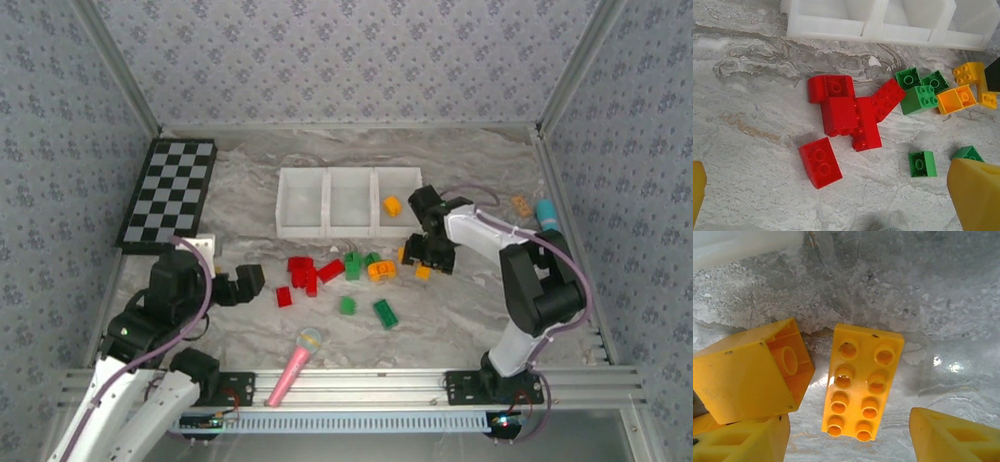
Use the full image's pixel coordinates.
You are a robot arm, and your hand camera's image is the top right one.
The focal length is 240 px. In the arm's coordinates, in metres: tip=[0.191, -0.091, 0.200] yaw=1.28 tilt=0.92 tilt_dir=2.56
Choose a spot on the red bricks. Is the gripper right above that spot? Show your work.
Red bricks: at (850, 113)
Where the gripper would land: (763, 185)
Error right in the picture: about 0.090 m
Error up in the picture: about 0.079 m
Picture right, in the arm's axes = (cos(yaw), sin(yaw)) = (cos(1.28), sin(1.28)) = (0.287, 0.958)
Picture up, in the arm's axes = (-sin(yaw), cos(yaw)) = (-0.958, 0.287)
Move = error right * picture right + error up * picture up = 0.090 * (0.287, 0.958) + 0.079 * (-0.958, 0.287) = (-0.050, 0.109) m
New position = tip + move = (0.191, -0.091) + (-0.050, 0.109) = (0.141, 0.018) m
Length of the move = sqrt((-0.050)^2 + 0.109^2) = 0.120 m
Lined up (within 0.02 m)? 0.120 >= 0.02, so no
